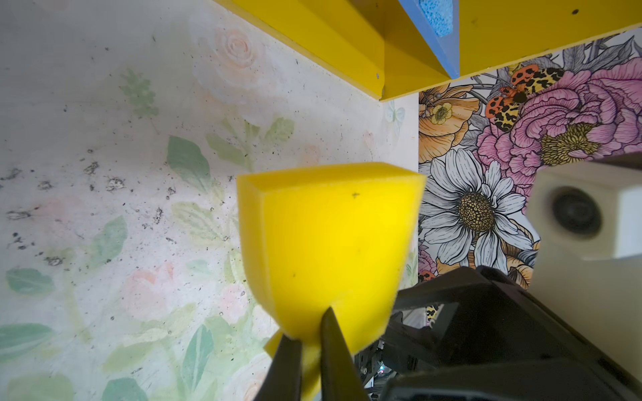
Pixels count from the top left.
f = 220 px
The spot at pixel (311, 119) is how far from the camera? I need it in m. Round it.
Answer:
0.32 metres
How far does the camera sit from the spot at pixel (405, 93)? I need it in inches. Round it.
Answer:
17 inches
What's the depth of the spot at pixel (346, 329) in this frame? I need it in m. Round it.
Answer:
0.09 metres
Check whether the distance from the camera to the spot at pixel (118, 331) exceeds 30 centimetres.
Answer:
nope
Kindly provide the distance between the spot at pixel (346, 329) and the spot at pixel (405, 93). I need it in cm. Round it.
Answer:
45 centimetres
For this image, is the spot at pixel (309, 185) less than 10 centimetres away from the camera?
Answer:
yep
